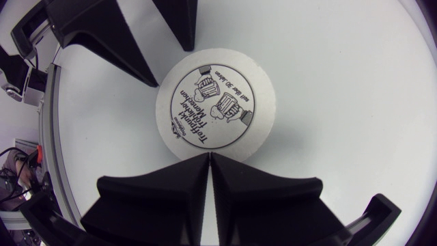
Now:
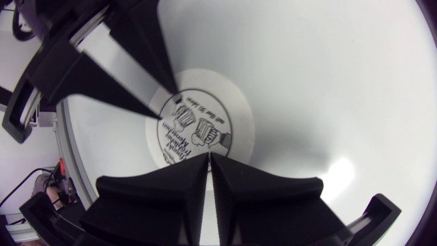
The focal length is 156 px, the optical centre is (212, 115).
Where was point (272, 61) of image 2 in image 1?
[311, 129]
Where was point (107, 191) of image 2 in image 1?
on the gripper
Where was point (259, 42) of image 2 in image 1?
[304, 107]
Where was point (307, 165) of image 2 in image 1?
hidden
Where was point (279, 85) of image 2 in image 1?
[311, 151]
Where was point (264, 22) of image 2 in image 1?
[312, 87]
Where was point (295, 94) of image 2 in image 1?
[320, 161]
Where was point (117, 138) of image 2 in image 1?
[119, 155]
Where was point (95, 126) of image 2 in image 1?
[91, 130]
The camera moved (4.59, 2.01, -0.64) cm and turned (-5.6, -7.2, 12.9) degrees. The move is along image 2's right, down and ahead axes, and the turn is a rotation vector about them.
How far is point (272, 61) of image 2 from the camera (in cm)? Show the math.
Match in image 1: (311, 129)
Lens distortion: too large to triangulate
Estimated depth: about 9.8 cm
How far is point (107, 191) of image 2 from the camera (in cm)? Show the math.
Match in image 1: it moves with the camera, so can't triangulate
Estimated depth: about 4.4 cm
